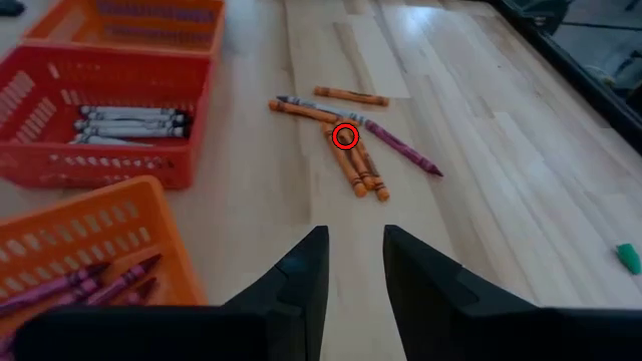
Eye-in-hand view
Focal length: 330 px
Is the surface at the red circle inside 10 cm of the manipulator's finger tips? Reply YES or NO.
NO.

